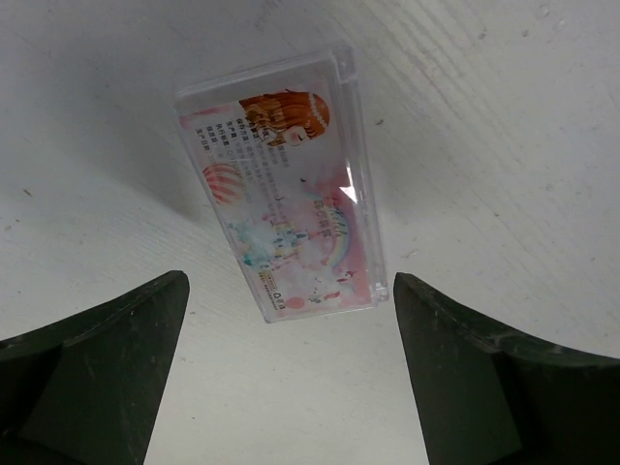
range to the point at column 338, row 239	6.2 inches
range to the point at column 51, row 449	2.9 inches
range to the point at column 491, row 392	2.8 inches
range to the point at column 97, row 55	5.0 inches
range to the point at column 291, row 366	9.4 inches
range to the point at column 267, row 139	5.1 inches
